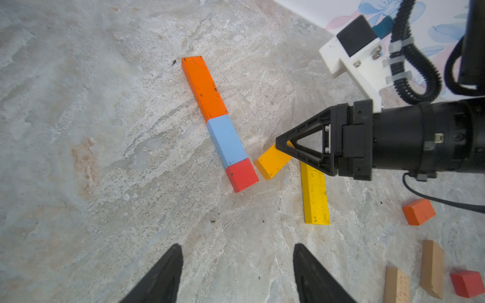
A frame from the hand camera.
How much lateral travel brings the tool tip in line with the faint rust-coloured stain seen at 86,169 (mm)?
left by 147mm
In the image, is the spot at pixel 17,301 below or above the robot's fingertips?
below
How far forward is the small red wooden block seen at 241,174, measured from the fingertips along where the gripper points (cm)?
10.7cm
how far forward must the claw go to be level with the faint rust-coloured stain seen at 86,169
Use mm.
78mm
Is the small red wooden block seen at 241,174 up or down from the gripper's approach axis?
down
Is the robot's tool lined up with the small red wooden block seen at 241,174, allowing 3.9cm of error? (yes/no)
yes
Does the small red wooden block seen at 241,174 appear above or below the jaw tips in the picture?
above
